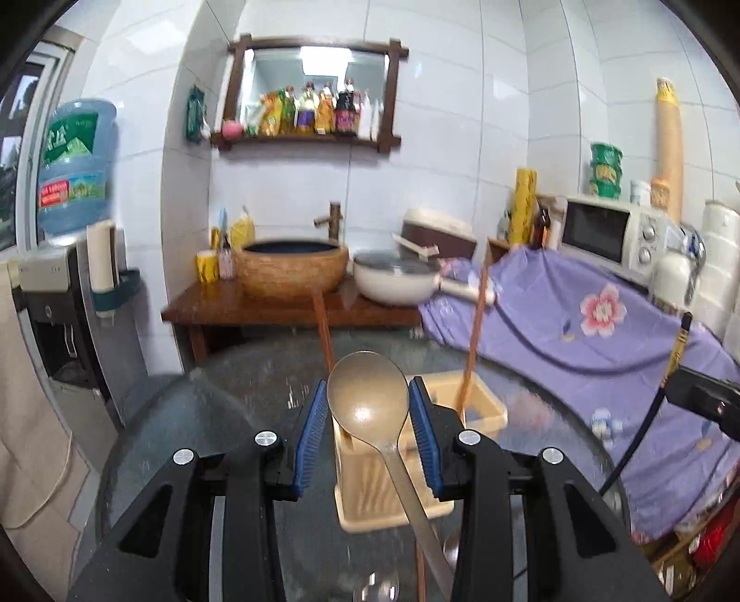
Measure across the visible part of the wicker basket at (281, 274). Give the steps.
Actual size ≈ 34.3 cm
Opposite edges: (236, 272), (347, 263)
Size in the image = sqrt((347 - 236)^2 + (272 - 263)^2) = 111 px
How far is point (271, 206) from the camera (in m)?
1.069
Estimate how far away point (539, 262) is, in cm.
92.1
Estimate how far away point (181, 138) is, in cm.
65.0
